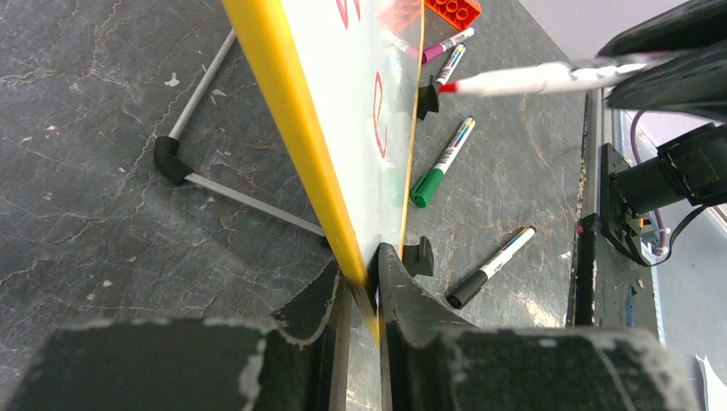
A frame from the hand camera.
From where the camera stands, is point (x=330, y=344) or point (x=567, y=129) closer?
[A] point (x=567, y=129)
[B] point (x=330, y=344)
=> B
From where the camera stands, is point (x=160, y=236) or point (x=447, y=229) closer?
[A] point (x=447, y=229)
[B] point (x=160, y=236)
=> B
From where the camera stands, is point (x=547, y=110) or point (x=45, y=126) closer?
[A] point (x=547, y=110)
[B] point (x=45, y=126)
=> B
Tell me if point (x=108, y=304) is nearer to the camera than 21 centimetres.
[A] Yes
[B] No
=> A
What's the spatial distance between point (x=160, y=236) and point (x=108, y=304)?
[A] 6.6 centimetres
[B] 1.9 centimetres
[C] 12.1 centimetres
[D] 3.6 centimetres
=> D
